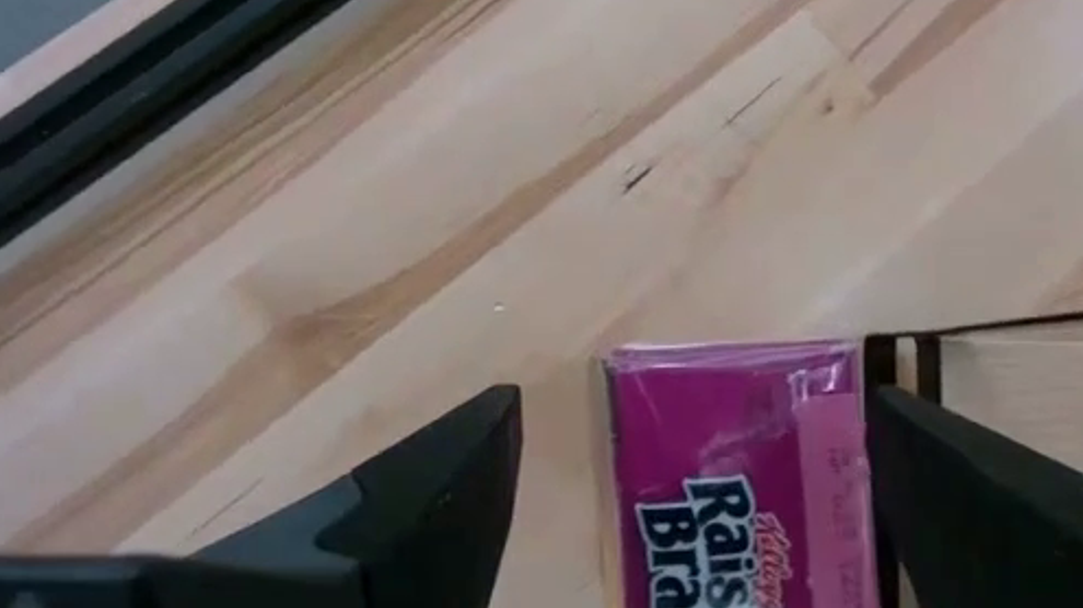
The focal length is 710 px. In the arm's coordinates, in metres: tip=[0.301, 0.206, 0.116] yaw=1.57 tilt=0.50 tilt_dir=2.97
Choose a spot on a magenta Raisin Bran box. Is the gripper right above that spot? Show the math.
Magenta Raisin Bran box: at (749, 576)
Going straight down, the gripper lands at: (700, 419)
Error right in the image ≈ 0.008 m
Error up in the image ≈ -0.025 m
Image right, in the arm's axes = (cos(yaw), sin(yaw)) = (cos(1.57), sin(1.57)) = (0.001, 1.000)
Image up, in the arm's axes = (-sin(yaw), cos(yaw)) = (-1.000, 0.001)
Move = error right * image right + error up * image up = 0.008 * (0.001, 1.000) + (-0.025) * (-1.000, 0.001) = (0.025, 0.008) m
Goal = tip + move = (0.301, 0.206) + (0.025, 0.008) = (0.326, 0.214) m
Length of the move = sqrt(0.025^2 + 0.008^2) = 0.026 m
Lined up (within 0.02 m)? 0.026 >= 0.02, so no
